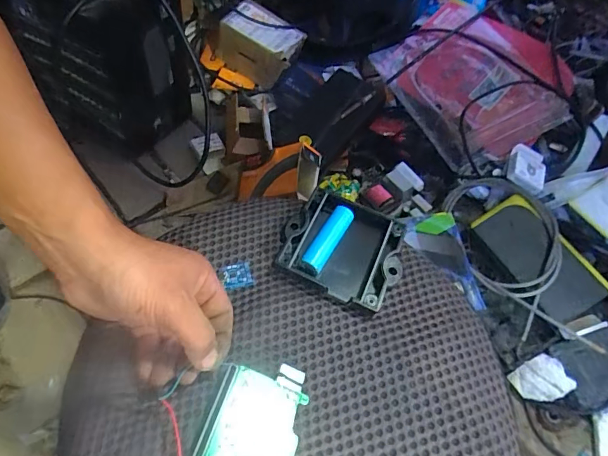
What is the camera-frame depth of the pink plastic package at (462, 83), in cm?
72.1
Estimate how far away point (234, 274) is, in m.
0.354
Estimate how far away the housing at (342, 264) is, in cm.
36.9
